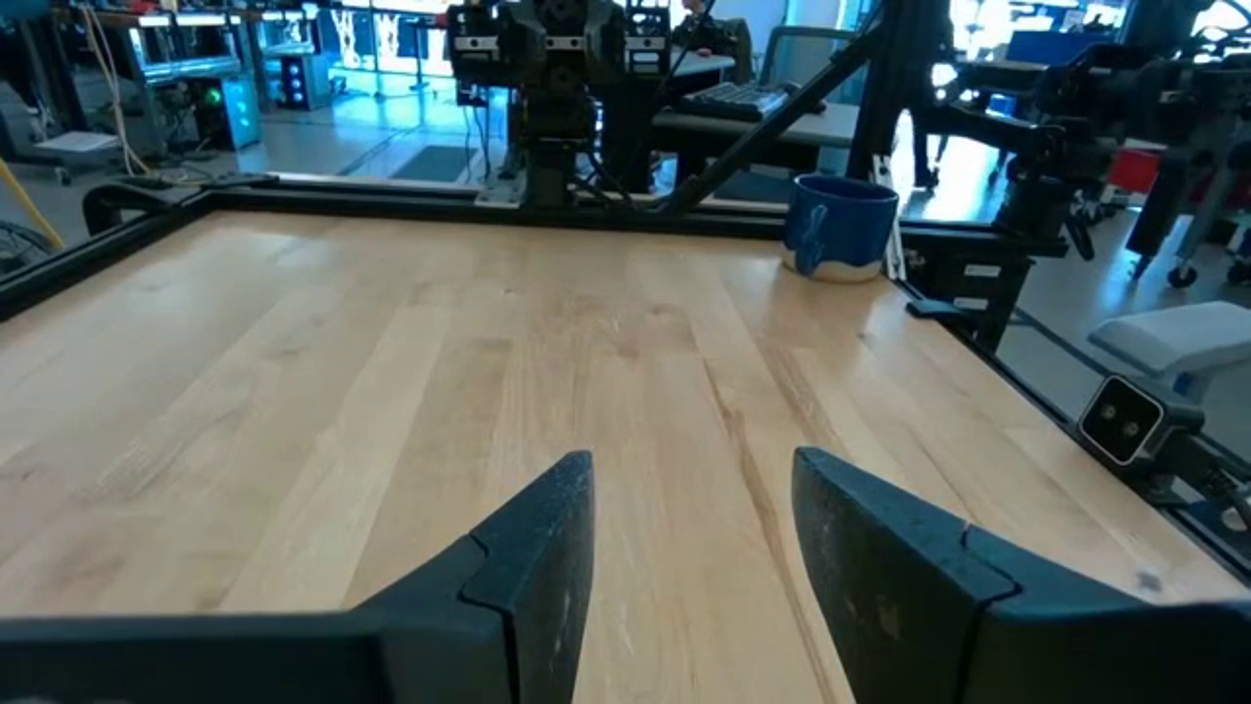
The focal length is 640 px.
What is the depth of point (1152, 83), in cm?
60.0
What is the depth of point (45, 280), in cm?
47.1
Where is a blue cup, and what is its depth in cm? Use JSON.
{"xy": [841, 218], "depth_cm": 59.8}
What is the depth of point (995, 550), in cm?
6.8
